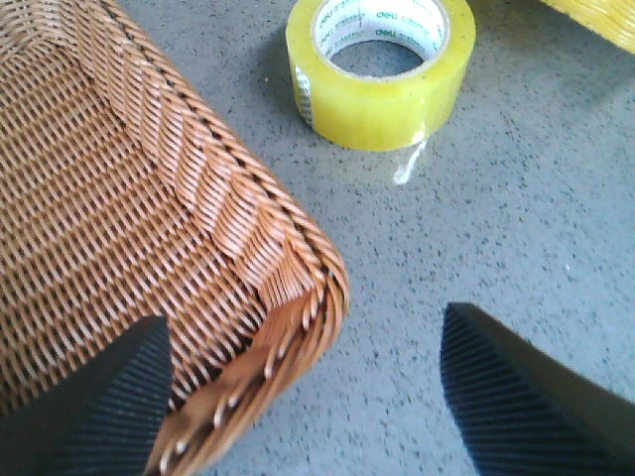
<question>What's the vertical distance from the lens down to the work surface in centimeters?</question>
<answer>approximately 26.2 centimeters</answer>
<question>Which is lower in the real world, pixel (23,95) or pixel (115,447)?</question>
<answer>pixel (23,95)</answer>
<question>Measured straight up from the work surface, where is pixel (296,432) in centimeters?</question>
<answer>approximately 0.0 centimeters</answer>
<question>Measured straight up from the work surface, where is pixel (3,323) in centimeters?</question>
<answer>approximately 1.9 centimeters</answer>
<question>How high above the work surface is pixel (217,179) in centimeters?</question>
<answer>approximately 5.1 centimeters</answer>
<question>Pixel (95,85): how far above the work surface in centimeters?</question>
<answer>approximately 1.6 centimeters</answer>
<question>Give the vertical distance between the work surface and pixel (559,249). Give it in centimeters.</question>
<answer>approximately 0.0 centimeters</answer>
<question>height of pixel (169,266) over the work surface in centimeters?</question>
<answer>approximately 1.5 centimeters</answer>
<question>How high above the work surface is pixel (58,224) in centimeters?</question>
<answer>approximately 1.6 centimeters</answer>
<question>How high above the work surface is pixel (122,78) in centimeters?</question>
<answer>approximately 4.5 centimeters</answer>
